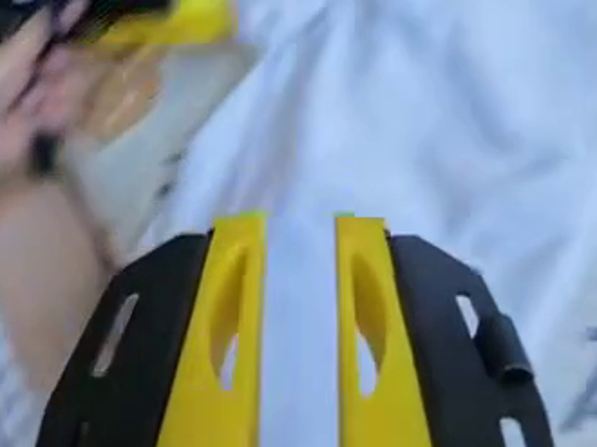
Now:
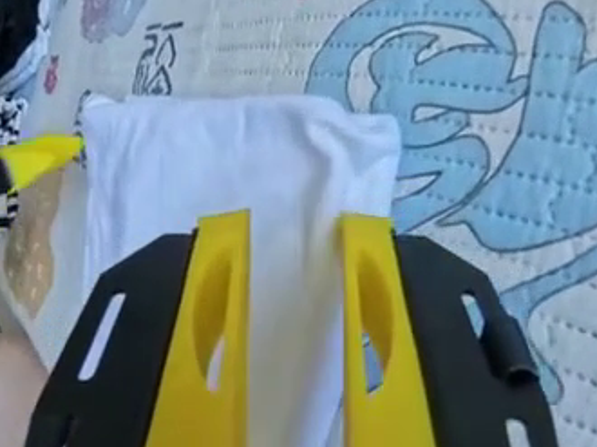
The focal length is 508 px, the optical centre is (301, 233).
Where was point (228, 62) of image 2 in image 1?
out of view
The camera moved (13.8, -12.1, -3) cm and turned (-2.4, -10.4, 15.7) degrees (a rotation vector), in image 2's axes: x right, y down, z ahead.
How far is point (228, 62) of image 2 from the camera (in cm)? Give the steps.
In image 1: out of view, so can't triangulate
Depth ≈ 24.4 cm
